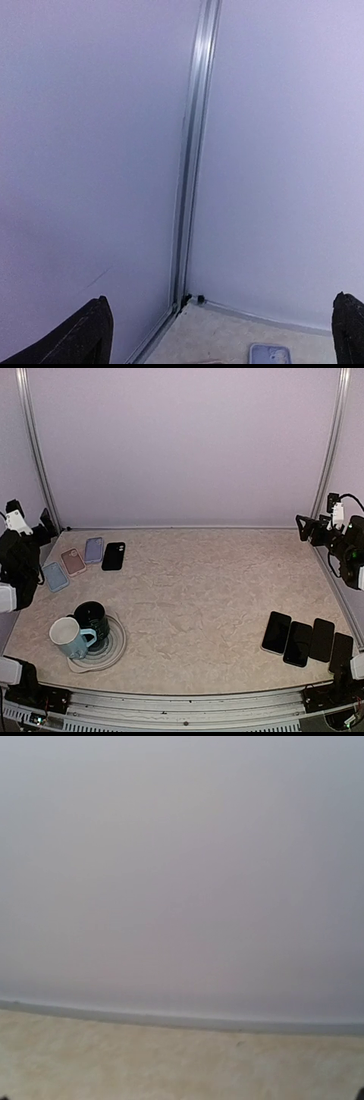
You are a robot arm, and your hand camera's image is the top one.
Q1. Give the lateral move that would center the gripper on the lavender case at x=270, y=354.
A1. 9.4 cm to the right, roughly.

Q2. Would the jaws have to travel up or down in the wrist-cam image to be aimed directly at the lavender case at x=270, y=354?
A2. Go down.

